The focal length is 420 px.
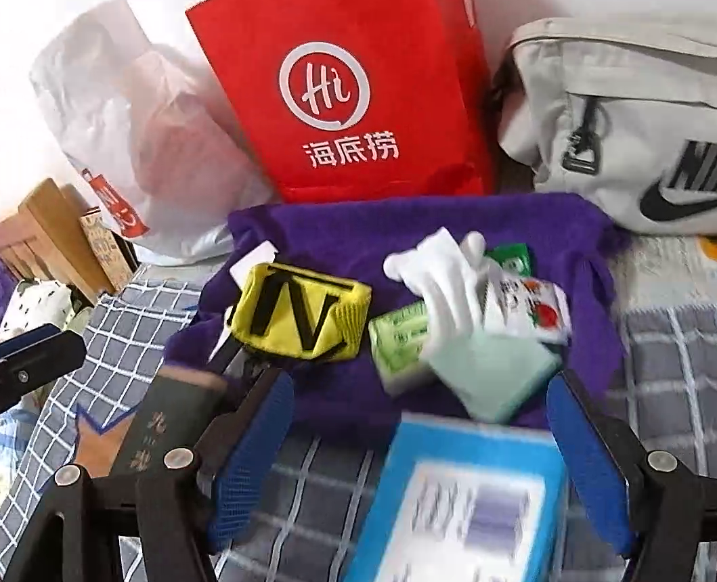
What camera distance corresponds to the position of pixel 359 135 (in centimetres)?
34.7

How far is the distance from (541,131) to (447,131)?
0.258 ft

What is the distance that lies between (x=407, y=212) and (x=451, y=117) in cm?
10.0

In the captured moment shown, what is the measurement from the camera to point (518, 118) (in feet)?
1.03

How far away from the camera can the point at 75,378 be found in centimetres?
44.1

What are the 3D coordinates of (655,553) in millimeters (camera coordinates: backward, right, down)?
(-45, 46, 45)

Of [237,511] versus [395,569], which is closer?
[237,511]

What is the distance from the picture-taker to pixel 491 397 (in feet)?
0.75

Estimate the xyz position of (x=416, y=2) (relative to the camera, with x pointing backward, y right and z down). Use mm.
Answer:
(-242, 34, -204)

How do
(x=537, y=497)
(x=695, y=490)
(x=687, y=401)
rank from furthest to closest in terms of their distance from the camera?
(x=687, y=401), (x=537, y=497), (x=695, y=490)

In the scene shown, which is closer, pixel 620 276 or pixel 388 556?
pixel 388 556

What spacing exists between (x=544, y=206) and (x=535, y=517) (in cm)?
24.3

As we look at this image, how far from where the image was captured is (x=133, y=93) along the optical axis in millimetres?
331

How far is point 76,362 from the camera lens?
0.545 feet

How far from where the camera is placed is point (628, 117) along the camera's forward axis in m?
0.24

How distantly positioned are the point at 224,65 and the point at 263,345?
255 millimetres

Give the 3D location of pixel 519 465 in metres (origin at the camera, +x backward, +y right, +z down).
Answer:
(-0.170, 0.071, 0.082)

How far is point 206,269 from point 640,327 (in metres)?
0.45

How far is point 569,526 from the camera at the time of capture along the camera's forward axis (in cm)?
18.4

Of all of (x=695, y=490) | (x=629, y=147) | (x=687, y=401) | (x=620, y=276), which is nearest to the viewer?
(x=695, y=490)

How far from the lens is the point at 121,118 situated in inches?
13.18

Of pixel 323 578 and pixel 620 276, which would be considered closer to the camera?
pixel 323 578

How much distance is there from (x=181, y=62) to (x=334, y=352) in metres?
0.45
